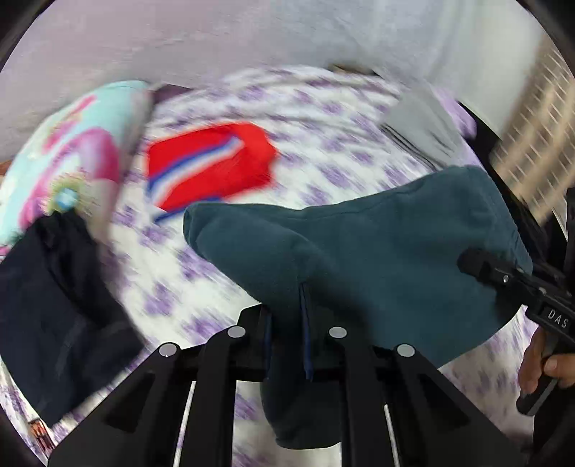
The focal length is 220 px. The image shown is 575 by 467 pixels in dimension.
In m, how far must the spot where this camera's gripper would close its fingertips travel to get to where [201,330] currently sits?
0.160

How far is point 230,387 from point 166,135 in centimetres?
50.1

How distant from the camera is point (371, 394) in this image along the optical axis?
1.85 inches

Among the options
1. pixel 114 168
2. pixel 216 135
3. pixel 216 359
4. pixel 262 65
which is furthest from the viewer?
pixel 262 65

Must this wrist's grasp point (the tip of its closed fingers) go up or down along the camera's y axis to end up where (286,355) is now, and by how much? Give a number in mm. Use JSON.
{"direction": "down", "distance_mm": 29}

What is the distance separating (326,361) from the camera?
0.211ft

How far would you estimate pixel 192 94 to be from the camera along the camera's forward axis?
0.448 meters

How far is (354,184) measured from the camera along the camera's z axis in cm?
38.8

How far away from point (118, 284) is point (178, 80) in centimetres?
51.4

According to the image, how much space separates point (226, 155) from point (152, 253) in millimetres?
212

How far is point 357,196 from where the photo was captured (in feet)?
1.221

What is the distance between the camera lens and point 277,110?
43.8 cm

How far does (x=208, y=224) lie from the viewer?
13.5 centimetres

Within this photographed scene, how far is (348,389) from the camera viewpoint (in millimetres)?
50

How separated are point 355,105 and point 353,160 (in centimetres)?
17.6

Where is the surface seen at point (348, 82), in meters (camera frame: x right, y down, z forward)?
(0.158, -0.391, 0.446)

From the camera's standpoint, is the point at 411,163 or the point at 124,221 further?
the point at 411,163

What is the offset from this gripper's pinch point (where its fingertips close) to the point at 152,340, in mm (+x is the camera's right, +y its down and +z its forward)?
(-162, 92, 81)

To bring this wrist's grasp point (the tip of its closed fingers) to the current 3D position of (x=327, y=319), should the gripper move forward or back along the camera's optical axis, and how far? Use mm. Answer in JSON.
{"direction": "back", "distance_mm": 46}

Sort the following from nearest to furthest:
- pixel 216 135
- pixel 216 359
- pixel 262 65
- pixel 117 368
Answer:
pixel 216 359 → pixel 117 368 → pixel 216 135 → pixel 262 65

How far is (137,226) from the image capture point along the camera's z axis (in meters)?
0.286

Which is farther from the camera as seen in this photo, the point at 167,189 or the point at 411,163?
the point at 411,163

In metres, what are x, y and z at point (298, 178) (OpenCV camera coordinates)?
(0.023, -0.101, 0.377)

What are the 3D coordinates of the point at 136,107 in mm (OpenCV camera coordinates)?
(-315, -271, 327)

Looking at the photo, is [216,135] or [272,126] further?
[272,126]

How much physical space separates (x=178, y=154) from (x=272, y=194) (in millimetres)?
195

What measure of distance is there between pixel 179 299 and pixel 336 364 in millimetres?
239
